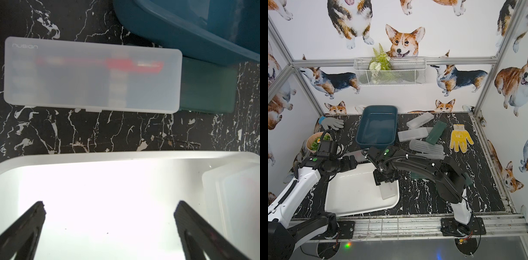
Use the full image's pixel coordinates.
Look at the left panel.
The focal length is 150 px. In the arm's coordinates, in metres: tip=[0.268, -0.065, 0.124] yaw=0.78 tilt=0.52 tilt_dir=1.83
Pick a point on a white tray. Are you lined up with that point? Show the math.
White tray: at (99, 187)
Spot straight below the gripper: (90, 164)
Gap right in the picture ~ 0.012 m
Gap up in the picture ~ -0.030 m
Picture right, in the arm's axes = (cos(yaw), sin(yaw)) = (cos(0.78), sin(0.78)) = (0.711, 0.703)
Picture up, in the arm's axes = (-sin(yaw), cos(yaw)) = (-0.703, 0.711)
Move = gap right * picture right + gap up * picture up = 0.012 * (0.711, 0.703) + (-0.030) * (-0.703, 0.711) = (0.030, -0.013) m
New position = tip + move = (0.268, -0.065) + (0.030, -0.013) = (0.298, -0.078) m
Length of the move = sqrt(0.030**2 + (-0.013)**2) = 0.033 m
Lined up (within 0.02 m)? 0.033 >= 0.02, so no
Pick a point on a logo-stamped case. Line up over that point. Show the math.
Logo-stamped case: at (92, 73)
Spot straight below the gripper: (90, 164)
Gap right in the picture ~ -0.001 m
Gap up in the picture ~ 0.104 m
Picture right, in the arm's axes = (cos(yaw), sin(yaw)) = (cos(0.78), sin(0.78)) = (0.711, 0.703)
Picture up, in the arm's axes = (-sin(yaw), cos(yaw)) = (-0.703, 0.711)
Move = gap right * picture right + gap up * picture up = -0.001 * (0.711, 0.703) + 0.104 * (-0.703, 0.711) = (-0.074, 0.073) m
New position = tip + move = (0.268, -0.065) + (-0.074, 0.073) = (0.194, 0.008) m
Length of the move = sqrt((-0.074)**2 + 0.073**2) = 0.104 m
Lined up already (within 0.02 m)? 0.104 >= 0.02, so no
